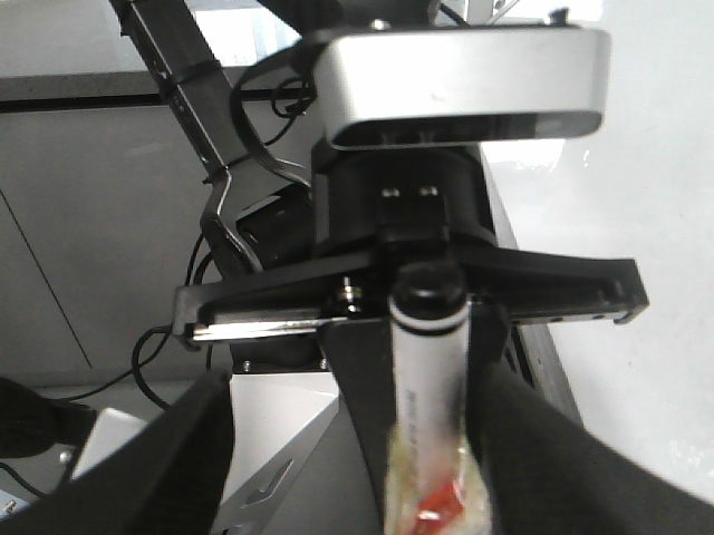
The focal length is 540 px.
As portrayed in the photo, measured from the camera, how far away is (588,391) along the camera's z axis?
0.32 meters

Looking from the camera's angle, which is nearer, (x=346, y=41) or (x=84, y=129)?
(x=346, y=41)

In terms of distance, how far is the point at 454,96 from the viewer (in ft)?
0.42

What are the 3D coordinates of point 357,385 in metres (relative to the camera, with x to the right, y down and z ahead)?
(-0.001, 0.036, 0.153)

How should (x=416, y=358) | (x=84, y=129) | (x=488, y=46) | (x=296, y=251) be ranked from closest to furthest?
(x=416, y=358) → (x=488, y=46) → (x=296, y=251) → (x=84, y=129)

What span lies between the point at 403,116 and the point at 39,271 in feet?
4.56

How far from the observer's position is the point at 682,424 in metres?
0.27

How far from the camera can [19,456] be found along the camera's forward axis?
0.528 ft

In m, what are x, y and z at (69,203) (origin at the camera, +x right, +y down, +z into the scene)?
(-0.616, -0.111, 1.162)

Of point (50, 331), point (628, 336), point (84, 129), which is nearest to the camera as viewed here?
point (628, 336)

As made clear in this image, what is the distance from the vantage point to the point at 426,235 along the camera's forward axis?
0.16m

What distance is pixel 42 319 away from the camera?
139.6cm

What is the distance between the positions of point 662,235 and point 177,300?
0.974 feet

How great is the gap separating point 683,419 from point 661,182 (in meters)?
0.17

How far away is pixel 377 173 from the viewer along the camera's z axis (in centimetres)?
17.9

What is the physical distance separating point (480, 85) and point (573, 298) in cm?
8.0

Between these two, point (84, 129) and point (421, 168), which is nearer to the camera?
point (421, 168)

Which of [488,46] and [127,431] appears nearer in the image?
[488,46]

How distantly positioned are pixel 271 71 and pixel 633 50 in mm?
399

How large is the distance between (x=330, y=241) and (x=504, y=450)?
9.7cm

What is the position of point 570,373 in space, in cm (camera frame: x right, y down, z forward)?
(12.7, 7.2, 33.3)

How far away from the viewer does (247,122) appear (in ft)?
1.00

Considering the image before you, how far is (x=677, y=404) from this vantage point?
27.9 centimetres
